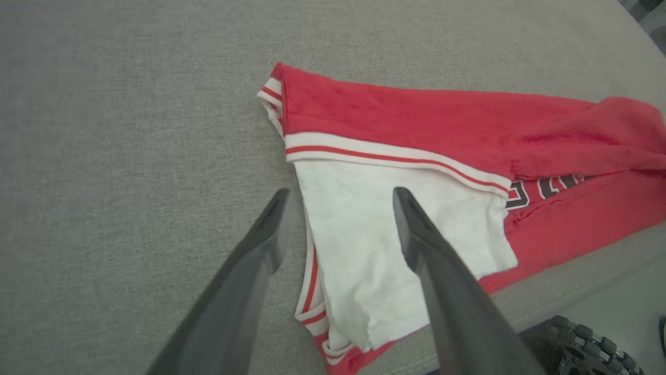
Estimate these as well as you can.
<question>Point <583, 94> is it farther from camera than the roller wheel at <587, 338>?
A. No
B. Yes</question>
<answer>A</answer>
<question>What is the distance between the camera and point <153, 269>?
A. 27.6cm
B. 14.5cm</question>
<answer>B</answer>
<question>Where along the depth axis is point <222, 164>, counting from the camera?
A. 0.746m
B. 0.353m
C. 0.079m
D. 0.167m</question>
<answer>D</answer>
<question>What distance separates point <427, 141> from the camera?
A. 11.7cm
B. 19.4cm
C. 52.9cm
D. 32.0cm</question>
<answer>B</answer>
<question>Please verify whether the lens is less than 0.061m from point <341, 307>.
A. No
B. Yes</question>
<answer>A</answer>
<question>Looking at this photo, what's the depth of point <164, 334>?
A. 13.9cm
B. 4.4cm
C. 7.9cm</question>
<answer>A</answer>
